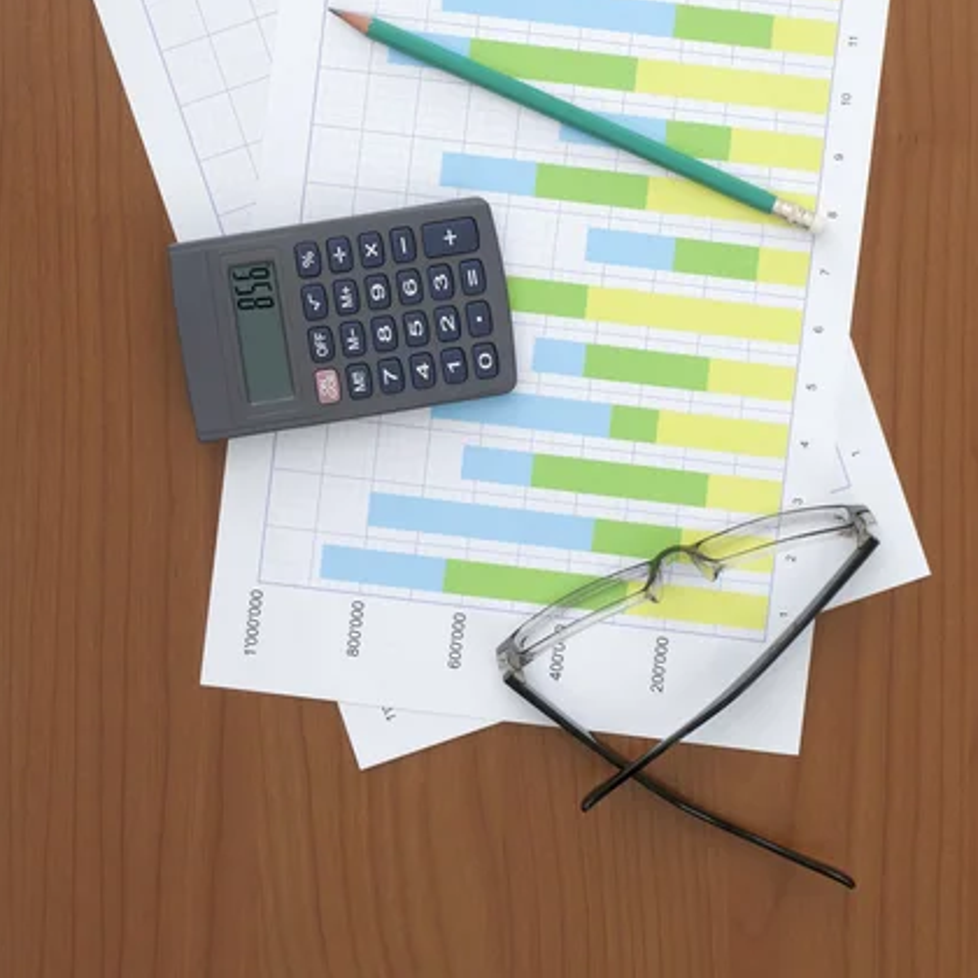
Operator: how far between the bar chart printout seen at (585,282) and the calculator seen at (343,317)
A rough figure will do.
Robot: About 85 millimetres.
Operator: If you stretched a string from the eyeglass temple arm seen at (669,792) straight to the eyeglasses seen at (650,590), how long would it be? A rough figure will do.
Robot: Around 70 millimetres.
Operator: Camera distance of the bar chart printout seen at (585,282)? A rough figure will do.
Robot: Somewhere near 699 millimetres.
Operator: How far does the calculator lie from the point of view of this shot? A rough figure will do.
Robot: About 686 millimetres.
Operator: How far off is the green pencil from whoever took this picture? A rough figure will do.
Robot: Depth: 691 millimetres.
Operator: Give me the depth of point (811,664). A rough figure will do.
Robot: I'd estimate 702 millimetres.
